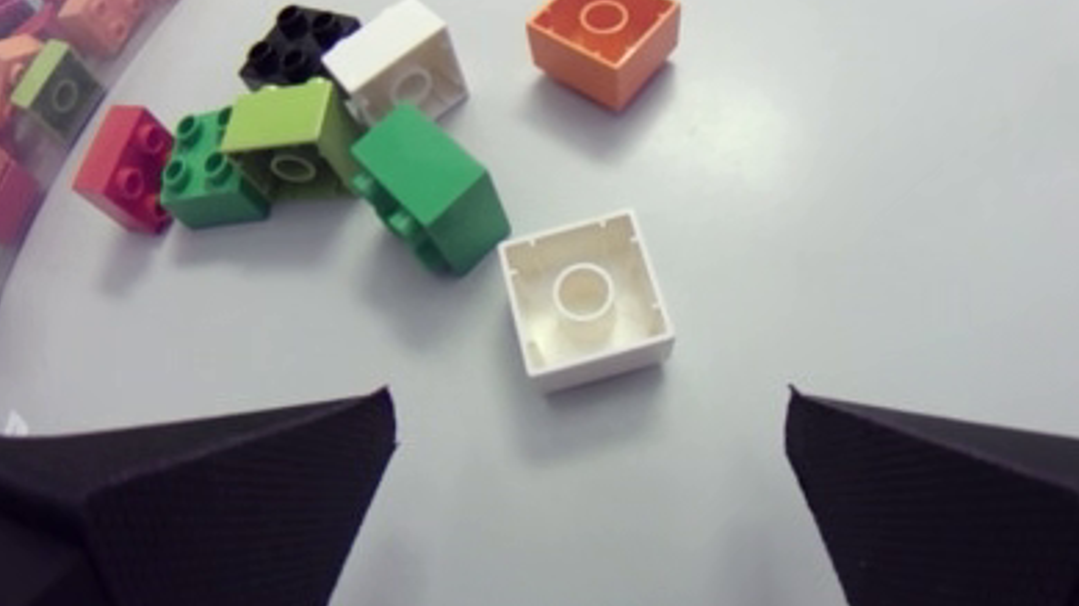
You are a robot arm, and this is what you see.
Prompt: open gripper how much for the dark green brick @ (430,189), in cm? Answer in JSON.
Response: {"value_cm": 2.6}

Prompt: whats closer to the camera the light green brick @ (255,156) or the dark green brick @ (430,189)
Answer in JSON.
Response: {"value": "dark green brick"}

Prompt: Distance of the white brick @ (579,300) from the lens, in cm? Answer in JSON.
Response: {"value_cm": 14.3}

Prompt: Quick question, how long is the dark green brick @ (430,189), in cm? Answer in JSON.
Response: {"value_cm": 4.3}

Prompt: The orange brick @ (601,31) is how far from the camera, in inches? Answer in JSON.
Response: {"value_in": 6.5}

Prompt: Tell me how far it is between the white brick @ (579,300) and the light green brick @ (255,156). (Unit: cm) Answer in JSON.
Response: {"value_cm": 10.0}

